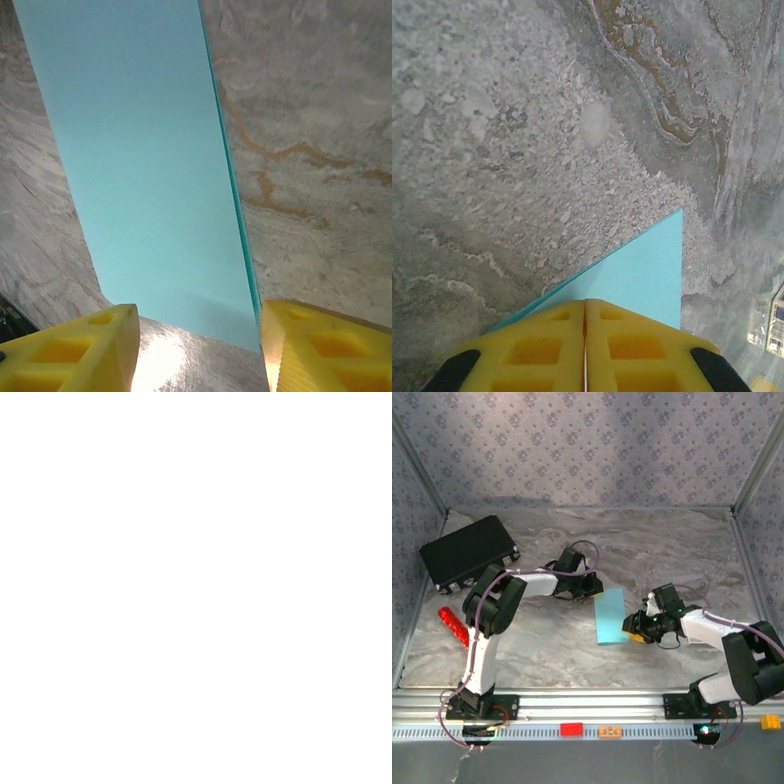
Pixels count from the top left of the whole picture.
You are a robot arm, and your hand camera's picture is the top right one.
How should I move, left or right, to get my gripper in line with the sheet located at (639, 278)?
Answer: right
how far forward along the tool axis is the sheet located at (639, 278) relative to the finger tips
[inches]
Answer: 1.0
